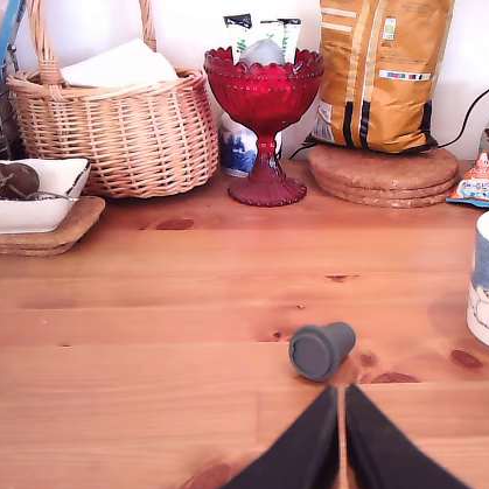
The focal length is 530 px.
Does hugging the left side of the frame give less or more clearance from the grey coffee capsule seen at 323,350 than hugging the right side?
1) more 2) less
1

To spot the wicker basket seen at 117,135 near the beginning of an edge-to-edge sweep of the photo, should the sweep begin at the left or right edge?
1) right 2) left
2

